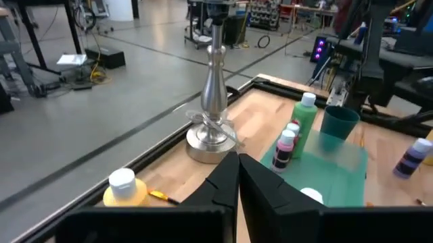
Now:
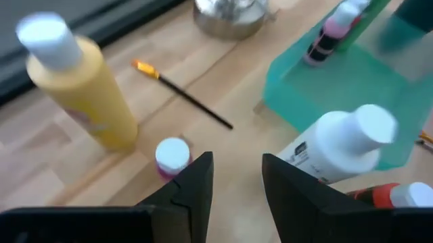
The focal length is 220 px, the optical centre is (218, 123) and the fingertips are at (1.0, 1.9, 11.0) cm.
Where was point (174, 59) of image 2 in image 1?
[177, 184]
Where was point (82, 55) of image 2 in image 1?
[136, 188]
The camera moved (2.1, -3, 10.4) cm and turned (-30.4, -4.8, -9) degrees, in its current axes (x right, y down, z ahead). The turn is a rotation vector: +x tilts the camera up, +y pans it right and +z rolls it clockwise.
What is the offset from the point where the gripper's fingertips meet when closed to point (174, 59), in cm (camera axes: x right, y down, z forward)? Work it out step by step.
Same point in image 1: (177, 184)
Lens distortion: small
Corrected for the turn = (177, 184) rotated by (30.4, 4.8, 9) degrees = (196, 59)
Shift in x = 196 - 174 = 22 px
Pixels from centre = 196 - 218 = -22 px
Depth = (focal length * move right - pixels from centre * move ahead) / shift = (220 * 2.1 - (-22) * 10.4) / 22 = (462 - (-228.8)) / 22 = 690.8 / 22 = 31.4 cm
Right of the camera = (x - centre x) * depth / focal length = (174 - 218) * 31.4 / 220 = -6.3 cm
Down from the camera = (y - centre y) * depth / focal length = (59 - 123) * 31.4 / 220 = -9.1 cm
From the fingertips = (right, down, depth) - fingertips = (-6.3, -9.1, 31.4) - (1.0, 1.9, 11.0) = (-7.3, -11.0, 20.4) cm
Would the fingertips close on that exact spot? no
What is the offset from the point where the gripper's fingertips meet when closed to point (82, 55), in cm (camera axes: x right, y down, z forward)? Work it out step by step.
Same point in image 1: (136, 188)
Lens distortion: small
Corrected for the turn = (136, 188) rotated by (30.4, 4.8, 9) degrees = (157, 57)
Shift in x = 157 - 82 = 75 px
Pixels from centre = 157 - 218 = -61 px
Depth = (focal length * move right - pixels from centre * move ahead) / shift = (220 * 2.1 - (-61) * 10.4) / 75 = (462 - (-634.4)) / 75 = 1096.4 / 75 = 14.6 cm
Right of the camera = (x - centre x) * depth / focal length = (82 - 218) * 14.6 / 220 = -9.0 cm
Down from the camera = (y - centre y) * depth / focal length = (55 - 123) * 14.6 / 220 = -4.5 cm
From the fingertips = (right, down, depth) - fingertips = (-9.0, -4.5, 14.6) - (1.0, 1.9, 11.0) = (-10.0, -6.4, 3.6) cm
Would the fingertips close on that exact spot? no
